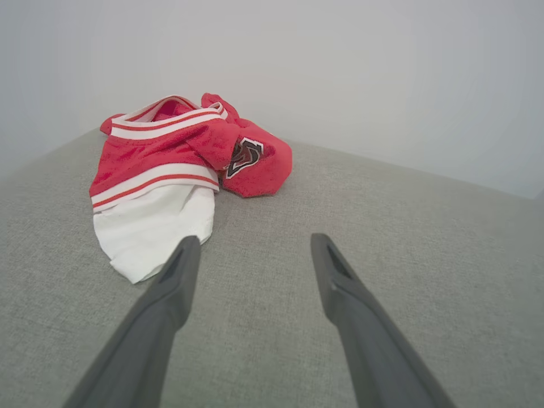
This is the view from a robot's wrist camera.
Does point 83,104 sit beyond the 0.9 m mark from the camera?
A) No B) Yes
A
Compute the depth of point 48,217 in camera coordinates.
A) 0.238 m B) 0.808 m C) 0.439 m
A
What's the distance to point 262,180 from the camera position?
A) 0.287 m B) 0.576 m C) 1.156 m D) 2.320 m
A
